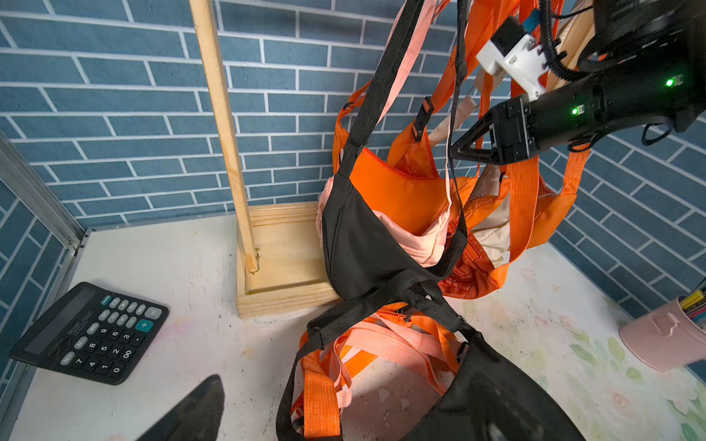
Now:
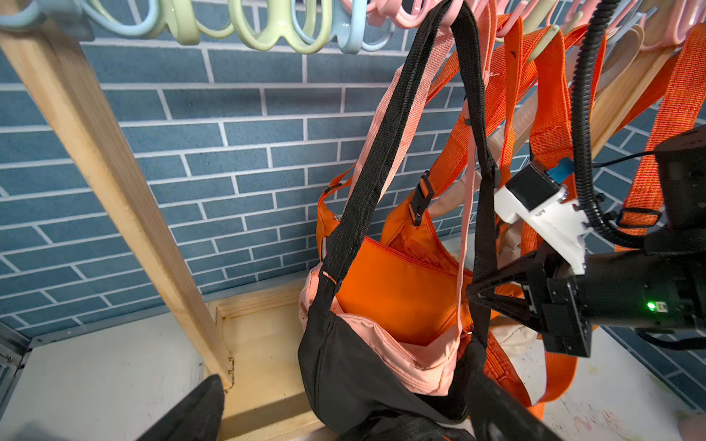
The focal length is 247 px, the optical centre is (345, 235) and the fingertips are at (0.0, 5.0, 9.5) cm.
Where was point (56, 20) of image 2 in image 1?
out of view
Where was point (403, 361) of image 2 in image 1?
[405, 233]
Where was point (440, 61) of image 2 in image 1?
out of view
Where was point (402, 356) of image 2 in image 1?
[404, 231]
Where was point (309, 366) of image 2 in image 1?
[329, 226]
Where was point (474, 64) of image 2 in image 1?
out of view
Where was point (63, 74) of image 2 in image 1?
out of view
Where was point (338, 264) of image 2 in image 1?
[358, 137]
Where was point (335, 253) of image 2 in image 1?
[356, 128]
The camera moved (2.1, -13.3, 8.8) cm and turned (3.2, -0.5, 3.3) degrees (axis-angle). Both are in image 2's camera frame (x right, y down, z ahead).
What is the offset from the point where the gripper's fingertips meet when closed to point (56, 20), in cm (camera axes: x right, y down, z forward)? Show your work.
In image 1: out of view, so can't triangulate
Estimated depth ≈ 12.6 cm
Right of the camera ≈ -14.6 cm
Down from the camera ≈ -10.3 cm
Offset = (right, down, depth) - fingertips = (-14.6, -10.3, 12.6) - (0.0, 5.0, 9.5) = (-14.6, -15.3, 3.1) cm
Would the fingertips close on that exact spot? no
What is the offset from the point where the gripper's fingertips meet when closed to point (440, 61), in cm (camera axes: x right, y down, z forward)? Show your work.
In image 1: out of view, so can't triangulate
Estimated depth ≈ 21.2 cm
Right of the camera ≈ 8.2 cm
Down from the camera ≈ -14.1 cm
Offset = (right, down, depth) - fingertips = (8.2, -14.1, 21.2) - (0.0, 5.0, 9.5) = (8.2, -19.1, 11.7) cm
Would the fingertips close on that exact spot? no
